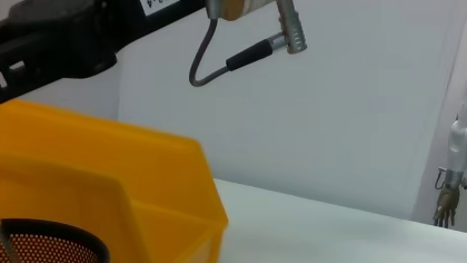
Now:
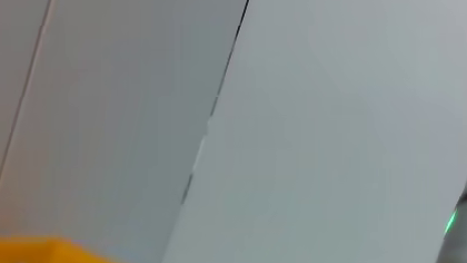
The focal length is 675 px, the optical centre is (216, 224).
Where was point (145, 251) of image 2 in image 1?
[98, 90]
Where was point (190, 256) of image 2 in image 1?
[148, 87]
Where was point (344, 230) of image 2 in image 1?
[305, 25]
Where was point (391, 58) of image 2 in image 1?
out of view
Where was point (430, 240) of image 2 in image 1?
[399, 18]
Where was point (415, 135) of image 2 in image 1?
out of view
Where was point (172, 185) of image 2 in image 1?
hidden
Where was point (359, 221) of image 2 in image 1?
[320, 12]
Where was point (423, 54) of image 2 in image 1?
out of view
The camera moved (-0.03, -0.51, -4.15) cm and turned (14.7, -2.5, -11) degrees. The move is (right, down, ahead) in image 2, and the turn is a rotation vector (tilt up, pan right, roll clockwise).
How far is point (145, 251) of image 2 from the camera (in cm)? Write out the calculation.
Same point in image 1: (98, 90)
Lens distortion: small
Without the rotation = (98, 90) rotated by (-14.7, 2.5, 11) degrees = (141, 248)
Shift in x = 141 − 145 = -4 px, too small to triangulate
Depth ≈ 87.5 cm
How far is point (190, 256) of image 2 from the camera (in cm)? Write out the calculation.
Same point in image 1: (148, 87)
Lens distortion: small
Without the rotation = (148, 87) rotated by (-14.7, 2.5, 11) degrees = (189, 254)
Shift in y = 254 − 256 = -2 px, too small to triangulate
Depth ≈ 93.0 cm
